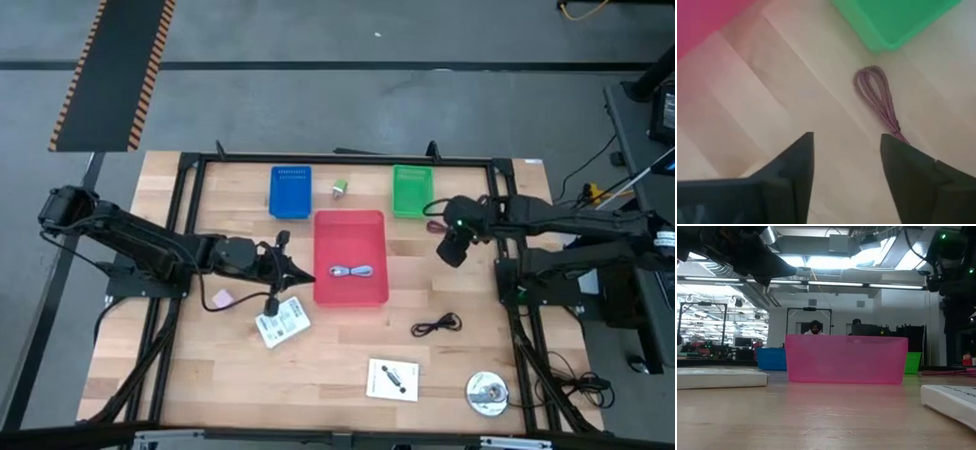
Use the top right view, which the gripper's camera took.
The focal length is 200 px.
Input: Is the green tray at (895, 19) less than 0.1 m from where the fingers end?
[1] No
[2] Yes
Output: 1
